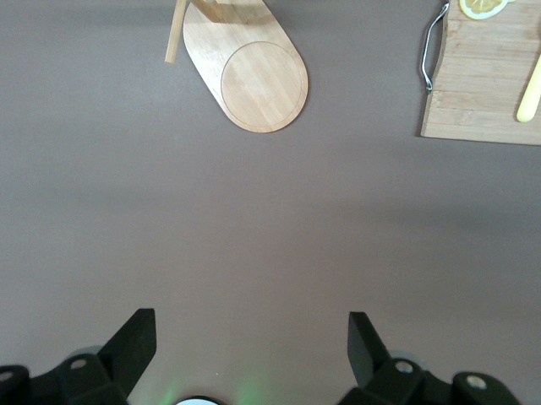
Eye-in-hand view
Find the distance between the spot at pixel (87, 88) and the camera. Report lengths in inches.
Relative to the camera, the spot at pixel (87, 88) sits at a depth of 20.1 in.
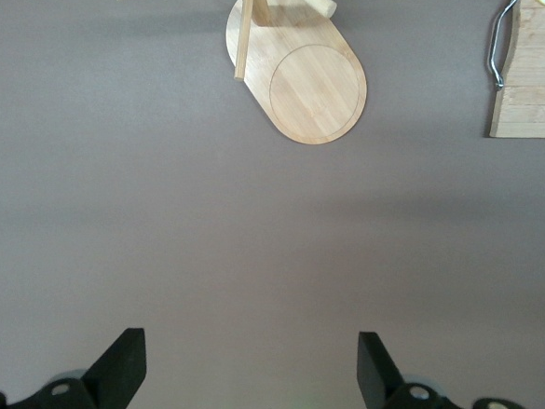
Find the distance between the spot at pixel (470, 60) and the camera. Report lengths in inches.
Relative to the camera, the spot at pixel (470, 60) sits at a depth of 18.7 in.
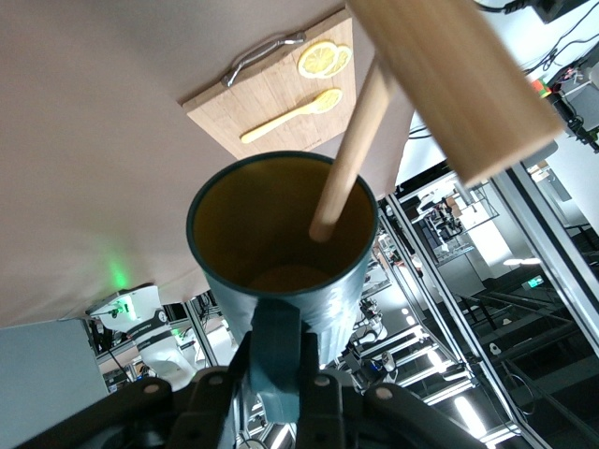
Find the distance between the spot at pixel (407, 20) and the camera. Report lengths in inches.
Relative to the camera, the spot at pixel (407, 20) sits at a depth of 3.4 in.
